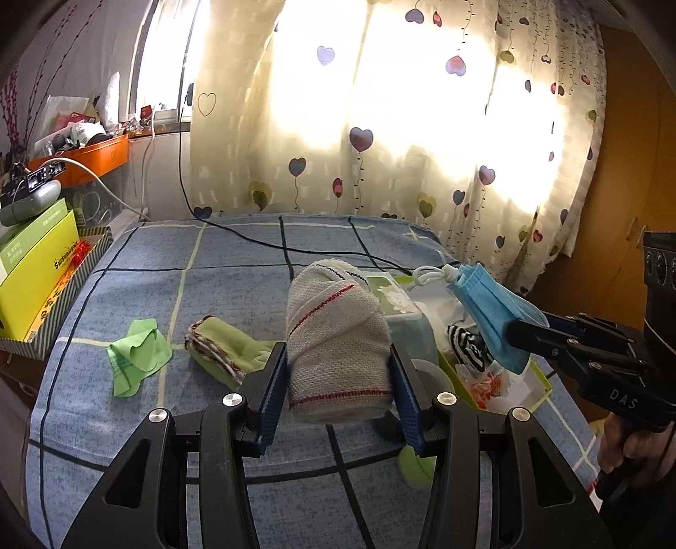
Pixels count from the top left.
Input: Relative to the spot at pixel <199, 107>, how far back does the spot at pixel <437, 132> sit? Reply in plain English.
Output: About 20.8 centimetres further away.
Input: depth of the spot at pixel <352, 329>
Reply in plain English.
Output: It's 10.2 centimetres away.
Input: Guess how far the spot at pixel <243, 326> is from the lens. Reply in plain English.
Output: 30.7 centimetres or so.
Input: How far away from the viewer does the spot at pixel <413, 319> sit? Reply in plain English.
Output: It's about 27.7 centimetres away.
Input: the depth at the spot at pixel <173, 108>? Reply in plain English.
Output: It's 45.2 centimetres away.
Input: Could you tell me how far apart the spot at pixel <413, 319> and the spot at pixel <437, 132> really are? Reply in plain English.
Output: Around 57.8 centimetres.
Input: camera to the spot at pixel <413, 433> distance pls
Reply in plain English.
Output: That's 7.2 centimetres.
